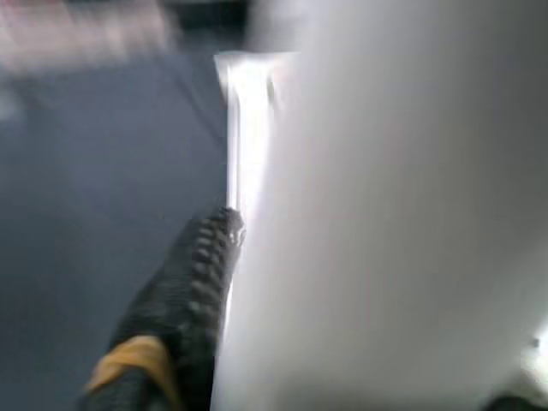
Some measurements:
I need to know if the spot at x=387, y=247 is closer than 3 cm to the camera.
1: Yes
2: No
2: No
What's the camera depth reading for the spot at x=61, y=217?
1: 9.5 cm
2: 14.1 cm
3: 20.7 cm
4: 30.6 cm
4: 30.6 cm
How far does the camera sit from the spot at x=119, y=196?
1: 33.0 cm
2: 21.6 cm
1: 33.0 cm
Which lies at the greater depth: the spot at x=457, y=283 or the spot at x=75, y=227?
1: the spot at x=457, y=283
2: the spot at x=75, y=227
2: the spot at x=75, y=227
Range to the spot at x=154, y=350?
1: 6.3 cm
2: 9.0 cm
1: 6.3 cm
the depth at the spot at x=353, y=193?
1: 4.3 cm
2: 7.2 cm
1: 4.3 cm
